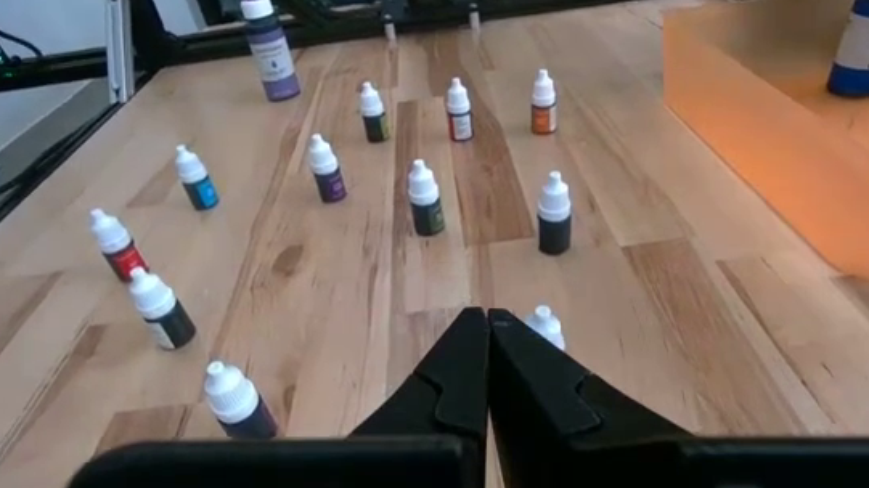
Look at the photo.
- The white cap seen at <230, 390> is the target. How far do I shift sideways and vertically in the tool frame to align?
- Move the gripper 0.089m to the left and 0.070m down.
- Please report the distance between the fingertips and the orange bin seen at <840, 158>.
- About 0.225m straight-line.
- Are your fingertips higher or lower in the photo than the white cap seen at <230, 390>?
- In the photo, the fingertips appear higher than the white cap seen at <230, 390>.
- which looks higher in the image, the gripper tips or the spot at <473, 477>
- In the image, the gripper tips appear higher than the spot at <473, 477>.
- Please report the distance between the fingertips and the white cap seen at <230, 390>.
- About 0.135m straight-line.
